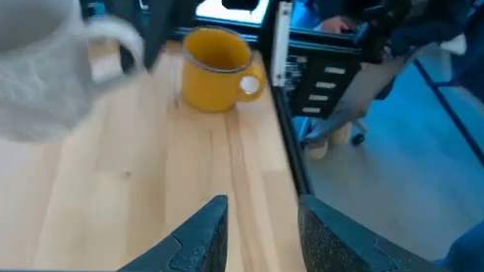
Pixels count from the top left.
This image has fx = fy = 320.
Input: If someone named the wrong side of the grey mug located at (4, 34) for the yellow mug located at (224, 79) from the camera's view, which side would the error say: left or right?
Output: left
Input: Suppose the grey mug located at (4, 34) gets carried past the yellow mug located at (224, 79) to its far side. Would it go left or right across the image?
Output: right
